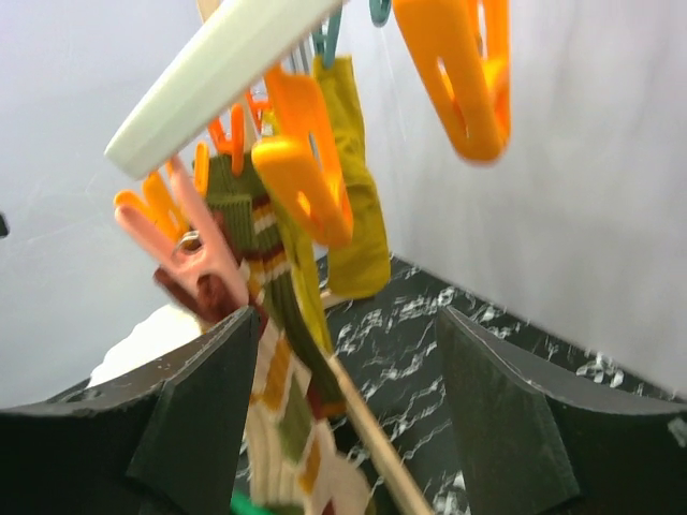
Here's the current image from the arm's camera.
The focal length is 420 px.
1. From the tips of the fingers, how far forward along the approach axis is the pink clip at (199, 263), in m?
0.019
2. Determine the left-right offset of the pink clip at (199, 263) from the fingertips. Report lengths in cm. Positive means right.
-5.3
